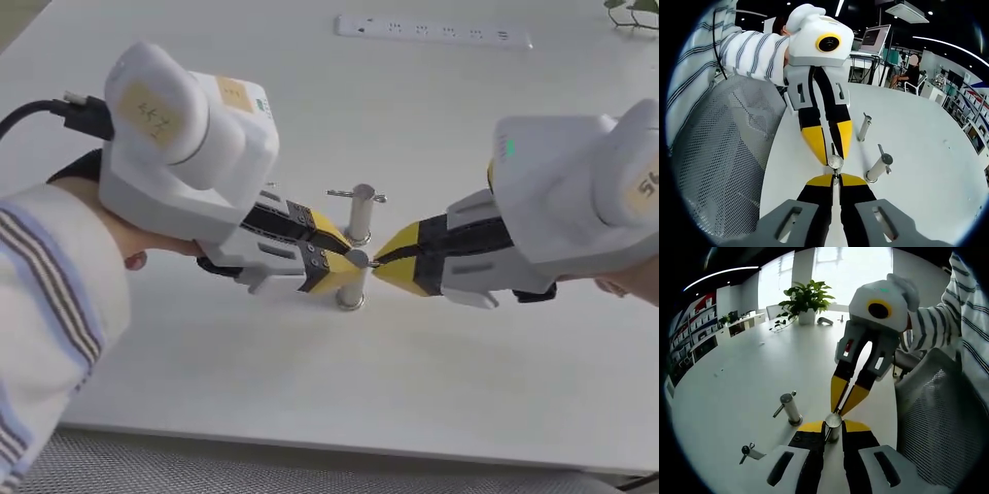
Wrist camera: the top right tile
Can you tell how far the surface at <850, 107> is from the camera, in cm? About 34.6cm
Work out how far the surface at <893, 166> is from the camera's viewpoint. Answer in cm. About 18.9cm
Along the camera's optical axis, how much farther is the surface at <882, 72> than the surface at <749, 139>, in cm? About 146.6cm
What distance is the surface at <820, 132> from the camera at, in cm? About 11.6cm
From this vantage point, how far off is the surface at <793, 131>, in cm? About 24.4cm
